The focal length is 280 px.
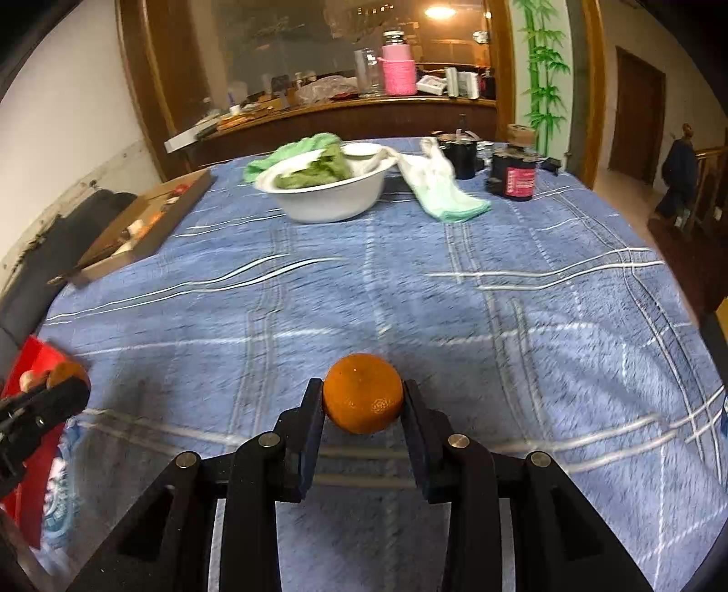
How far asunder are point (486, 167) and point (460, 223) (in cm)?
18.0

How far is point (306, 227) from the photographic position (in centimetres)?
24.3

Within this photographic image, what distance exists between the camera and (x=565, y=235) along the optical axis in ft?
0.680

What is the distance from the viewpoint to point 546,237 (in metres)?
0.214

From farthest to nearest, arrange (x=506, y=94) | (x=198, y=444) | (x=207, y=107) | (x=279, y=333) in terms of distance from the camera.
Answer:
(x=207, y=107)
(x=506, y=94)
(x=279, y=333)
(x=198, y=444)

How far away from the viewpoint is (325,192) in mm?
227

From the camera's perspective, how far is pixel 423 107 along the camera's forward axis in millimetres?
523

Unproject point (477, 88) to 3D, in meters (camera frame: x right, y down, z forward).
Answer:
(0.267, -0.512, 0.435)

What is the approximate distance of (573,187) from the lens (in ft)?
0.857

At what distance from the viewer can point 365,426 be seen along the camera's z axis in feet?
0.329

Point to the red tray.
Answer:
[32,359]

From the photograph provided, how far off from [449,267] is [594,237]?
0.159 m

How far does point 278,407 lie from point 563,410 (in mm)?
156

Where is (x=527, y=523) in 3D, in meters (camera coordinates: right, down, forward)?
(0.044, 0.056, 0.048)

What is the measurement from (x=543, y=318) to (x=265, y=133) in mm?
856

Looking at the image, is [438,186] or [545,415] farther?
[438,186]

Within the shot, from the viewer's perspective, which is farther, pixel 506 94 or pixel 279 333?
pixel 506 94

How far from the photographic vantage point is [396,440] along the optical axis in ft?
0.412
